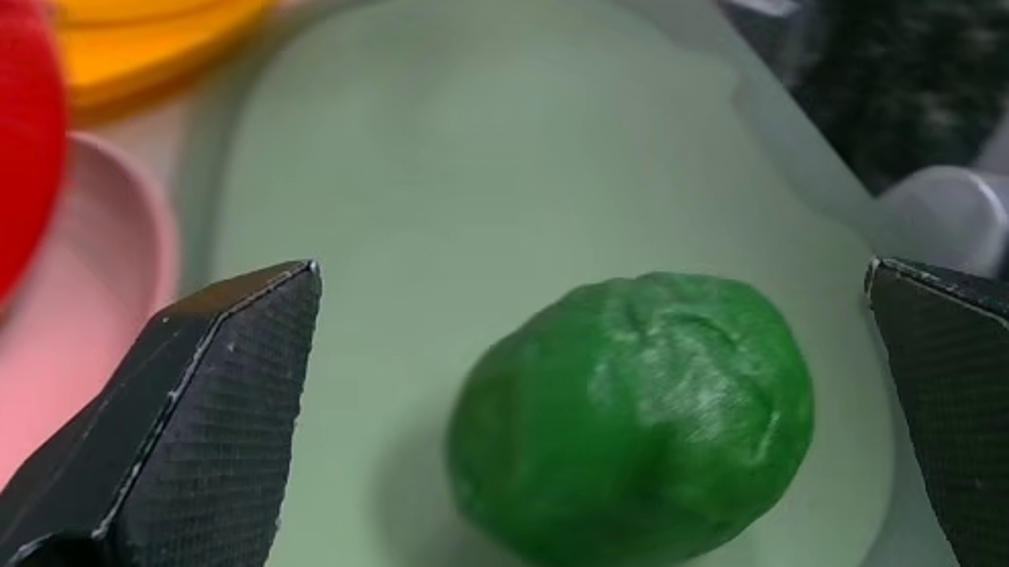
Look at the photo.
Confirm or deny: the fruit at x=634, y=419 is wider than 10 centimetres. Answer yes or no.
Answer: No.
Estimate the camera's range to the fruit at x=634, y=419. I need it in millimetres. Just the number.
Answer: 128
